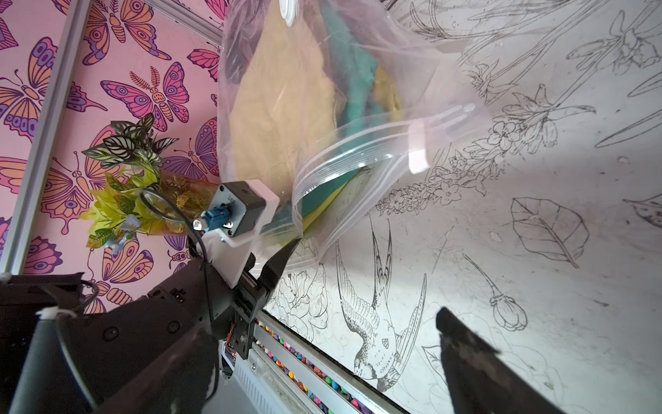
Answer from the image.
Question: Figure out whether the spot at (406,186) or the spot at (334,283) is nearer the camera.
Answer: The spot at (406,186)

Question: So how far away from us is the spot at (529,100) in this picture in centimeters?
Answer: 17.1 cm

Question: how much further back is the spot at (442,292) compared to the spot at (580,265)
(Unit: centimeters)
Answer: 5.6 cm

